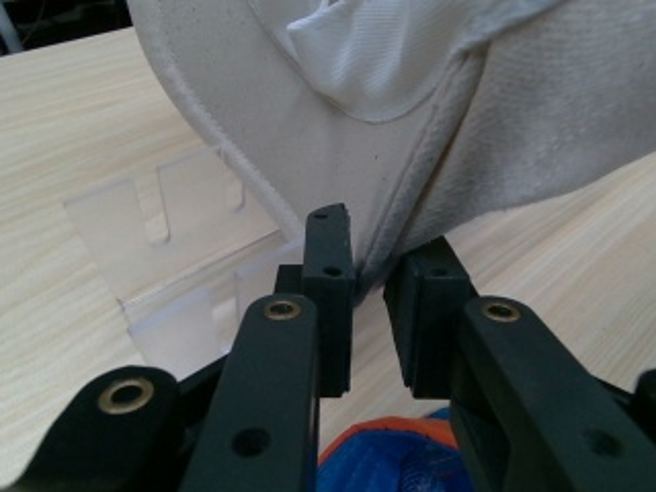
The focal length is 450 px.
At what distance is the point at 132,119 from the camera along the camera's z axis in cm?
30.9

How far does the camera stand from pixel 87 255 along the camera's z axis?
0.232 metres

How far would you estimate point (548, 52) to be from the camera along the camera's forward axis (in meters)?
0.071

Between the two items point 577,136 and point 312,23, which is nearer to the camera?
point 577,136

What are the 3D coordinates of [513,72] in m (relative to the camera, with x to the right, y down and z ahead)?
(0.031, -0.029, 0.074)

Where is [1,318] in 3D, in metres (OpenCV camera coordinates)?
(-0.151, 0.034, 0.207)

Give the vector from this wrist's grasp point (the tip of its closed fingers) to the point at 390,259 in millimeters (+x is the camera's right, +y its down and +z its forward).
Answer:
(1, 1, -14)

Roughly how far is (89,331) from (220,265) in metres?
0.066

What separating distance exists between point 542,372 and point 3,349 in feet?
0.728

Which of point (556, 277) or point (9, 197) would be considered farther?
point (9, 197)

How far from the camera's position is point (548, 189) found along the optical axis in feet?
0.295

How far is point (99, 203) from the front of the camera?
0.564 feet

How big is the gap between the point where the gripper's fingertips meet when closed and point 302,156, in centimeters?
7.9

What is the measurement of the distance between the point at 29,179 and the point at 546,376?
0.298 m

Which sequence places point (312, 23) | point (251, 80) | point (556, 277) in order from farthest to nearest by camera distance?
1. point (556, 277)
2. point (251, 80)
3. point (312, 23)

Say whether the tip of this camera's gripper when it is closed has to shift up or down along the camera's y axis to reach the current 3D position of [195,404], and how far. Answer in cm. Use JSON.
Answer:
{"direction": "down", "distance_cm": 2.2}

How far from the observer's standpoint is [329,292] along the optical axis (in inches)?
3.25

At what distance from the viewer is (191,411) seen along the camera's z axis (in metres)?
0.066

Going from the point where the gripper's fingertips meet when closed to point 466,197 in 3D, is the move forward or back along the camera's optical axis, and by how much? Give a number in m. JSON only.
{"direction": "back", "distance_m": 0.022}

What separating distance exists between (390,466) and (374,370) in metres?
0.062

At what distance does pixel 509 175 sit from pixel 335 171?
0.088 m

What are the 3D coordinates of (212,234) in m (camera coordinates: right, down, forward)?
(-0.057, -0.006, 0.222)

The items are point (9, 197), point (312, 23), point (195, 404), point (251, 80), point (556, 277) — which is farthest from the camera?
point (9, 197)

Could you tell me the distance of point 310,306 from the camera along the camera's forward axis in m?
0.076

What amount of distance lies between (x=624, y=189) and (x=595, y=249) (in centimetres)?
6.6

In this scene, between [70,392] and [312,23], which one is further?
[70,392]

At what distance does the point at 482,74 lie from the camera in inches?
2.97
